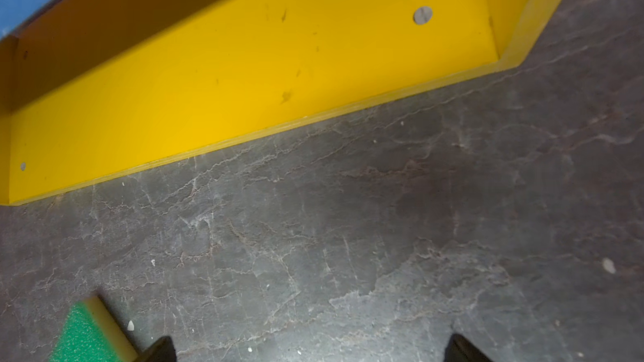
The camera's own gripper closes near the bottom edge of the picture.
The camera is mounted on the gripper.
How much space is there between your fingertips and the bright green rectangular foam sponge? (Unit: cm) Answer: 23.5
